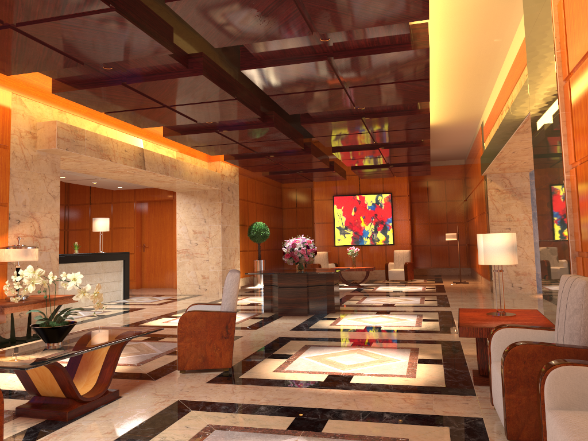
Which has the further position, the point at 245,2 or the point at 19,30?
the point at 19,30

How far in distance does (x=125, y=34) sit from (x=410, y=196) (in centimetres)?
1535

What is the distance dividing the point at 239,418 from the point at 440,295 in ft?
28.6

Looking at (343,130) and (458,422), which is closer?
(458,422)

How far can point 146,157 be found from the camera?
998 centimetres

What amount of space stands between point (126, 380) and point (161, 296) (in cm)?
857

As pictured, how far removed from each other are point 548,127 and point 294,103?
3.48 meters

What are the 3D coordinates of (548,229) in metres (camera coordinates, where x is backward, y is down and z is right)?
(-5.47, 0.32, 2.73)

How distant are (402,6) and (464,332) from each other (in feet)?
9.23

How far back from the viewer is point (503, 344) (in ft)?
11.8

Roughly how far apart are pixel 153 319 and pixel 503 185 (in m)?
8.17

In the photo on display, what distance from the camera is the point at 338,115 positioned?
8583 mm

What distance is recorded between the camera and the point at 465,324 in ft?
13.5

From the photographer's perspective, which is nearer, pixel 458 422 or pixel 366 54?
pixel 458 422

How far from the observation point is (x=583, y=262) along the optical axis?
4.47 m

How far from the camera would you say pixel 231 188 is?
561 inches

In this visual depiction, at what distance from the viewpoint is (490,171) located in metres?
11.4

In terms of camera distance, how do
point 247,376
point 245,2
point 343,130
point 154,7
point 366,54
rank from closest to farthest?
point 245,2, point 247,376, point 366,54, point 154,7, point 343,130

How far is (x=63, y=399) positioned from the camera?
12.4 ft

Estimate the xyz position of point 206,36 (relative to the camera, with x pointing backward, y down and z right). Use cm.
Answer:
(-501, -161, -86)

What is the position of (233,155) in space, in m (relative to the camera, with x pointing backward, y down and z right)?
(-12.10, -1.07, -1.44)

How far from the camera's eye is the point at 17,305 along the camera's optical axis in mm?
6048

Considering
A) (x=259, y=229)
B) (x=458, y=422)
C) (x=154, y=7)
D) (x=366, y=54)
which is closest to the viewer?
(x=458, y=422)
